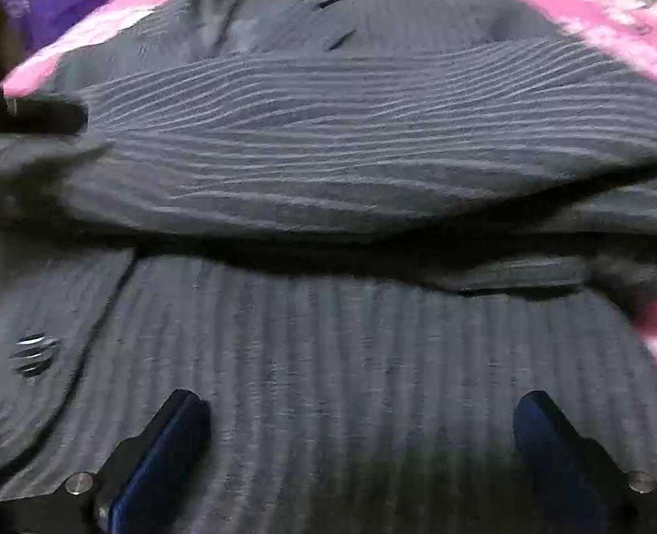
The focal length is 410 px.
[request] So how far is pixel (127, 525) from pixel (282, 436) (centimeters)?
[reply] Approx. 4.9 cm
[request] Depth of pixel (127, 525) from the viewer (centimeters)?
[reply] Approx. 6.2 cm
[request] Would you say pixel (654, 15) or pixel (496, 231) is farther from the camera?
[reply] Pixel (654, 15)
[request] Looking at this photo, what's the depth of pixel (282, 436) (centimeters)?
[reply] Approx. 10.2 cm
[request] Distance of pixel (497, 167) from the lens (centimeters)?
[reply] Approx. 10.1 cm
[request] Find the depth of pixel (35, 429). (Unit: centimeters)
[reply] Approx. 9.7 cm
